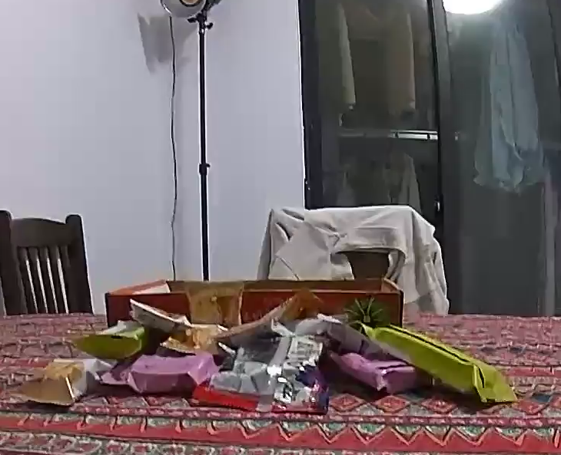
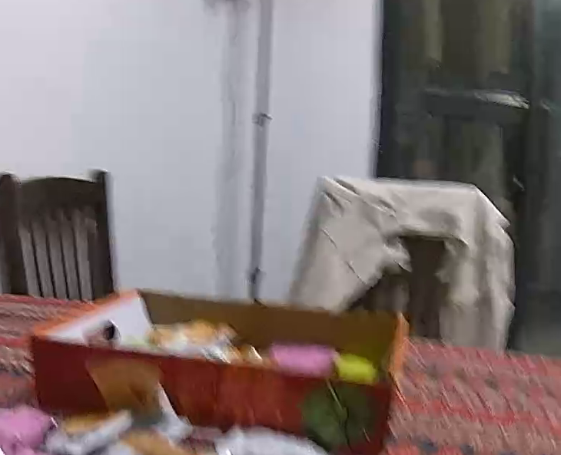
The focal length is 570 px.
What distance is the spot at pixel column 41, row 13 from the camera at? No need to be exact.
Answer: 1.2 meters
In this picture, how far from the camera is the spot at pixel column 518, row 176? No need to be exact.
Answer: 2.0 meters
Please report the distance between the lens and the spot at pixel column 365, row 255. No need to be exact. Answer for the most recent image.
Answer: 1.4 meters
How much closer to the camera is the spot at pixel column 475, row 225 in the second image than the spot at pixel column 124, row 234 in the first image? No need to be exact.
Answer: 0.5 meters
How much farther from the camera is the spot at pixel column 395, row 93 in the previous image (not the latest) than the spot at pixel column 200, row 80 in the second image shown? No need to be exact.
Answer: 0.6 meters
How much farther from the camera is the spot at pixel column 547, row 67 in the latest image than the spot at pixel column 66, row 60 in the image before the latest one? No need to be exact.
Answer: 0.5 meters
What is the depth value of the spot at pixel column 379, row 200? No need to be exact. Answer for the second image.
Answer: 1.4 meters
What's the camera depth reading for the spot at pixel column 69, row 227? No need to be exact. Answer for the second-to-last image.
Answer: 1.5 meters
